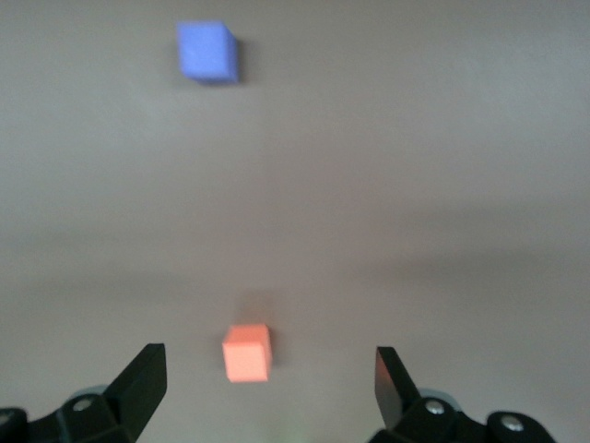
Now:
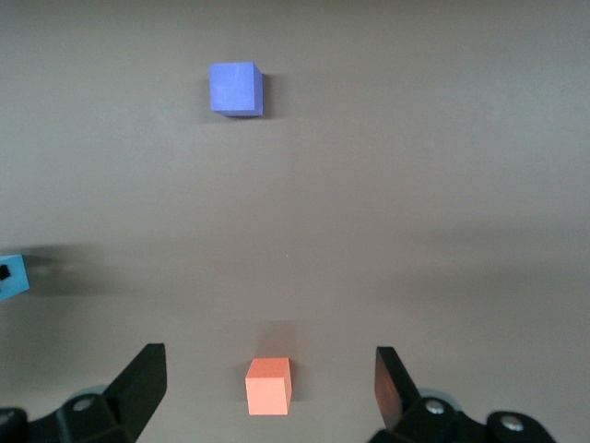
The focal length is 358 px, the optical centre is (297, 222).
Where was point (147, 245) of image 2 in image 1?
[121, 216]
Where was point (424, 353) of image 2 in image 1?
[399, 317]
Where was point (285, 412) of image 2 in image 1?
[265, 378]
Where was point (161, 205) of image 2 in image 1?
[134, 175]
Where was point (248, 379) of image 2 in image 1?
[226, 346]
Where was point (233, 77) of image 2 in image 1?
[204, 39]
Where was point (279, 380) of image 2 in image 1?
[259, 348]
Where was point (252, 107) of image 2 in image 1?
[225, 72]
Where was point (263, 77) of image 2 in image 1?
[235, 40]
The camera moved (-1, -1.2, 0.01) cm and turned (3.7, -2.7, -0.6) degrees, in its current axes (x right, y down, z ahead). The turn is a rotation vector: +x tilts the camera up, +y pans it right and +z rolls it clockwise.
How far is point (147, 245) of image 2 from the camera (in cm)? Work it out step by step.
Match in image 1: (121, 216)
Lens distortion: small
With the camera's turn undone = (121, 216) rotated by (-3.7, 2.7, 0.6) degrees = (141, 237)
Disparity in y = 237 − 245 = -8 px, too small to triangulate
Estimated depth ≈ 57.6 cm
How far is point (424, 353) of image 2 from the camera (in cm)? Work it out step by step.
Match in image 1: (399, 317)
Lens distortion: small
With the camera's turn undone = (399, 317) rotated by (-3.7, 2.7, 0.6) degrees = (419, 345)
Disparity in y = 345 − 353 = -8 px, too small to triangulate
Estimated depth ≈ 57.0 cm
